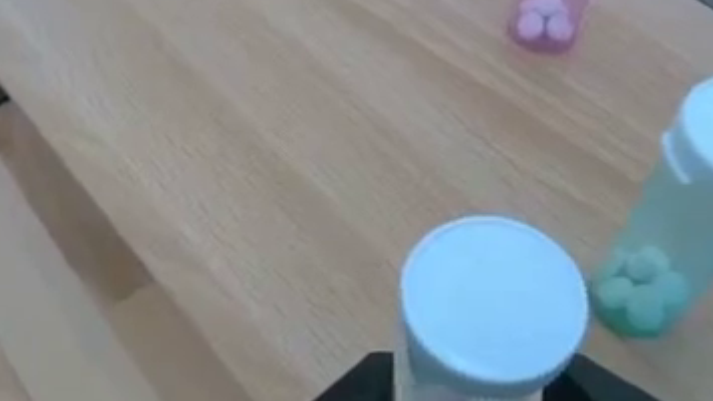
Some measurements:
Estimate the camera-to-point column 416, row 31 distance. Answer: Somewhere near 0.211 m.
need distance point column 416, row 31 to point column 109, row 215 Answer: Approximately 0.108 m.
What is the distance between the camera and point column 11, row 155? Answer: About 0.369 m from the camera.
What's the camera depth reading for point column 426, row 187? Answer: Estimated at 0.173 m.
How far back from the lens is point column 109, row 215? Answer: Point column 109, row 215 sits about 0.171 m away.
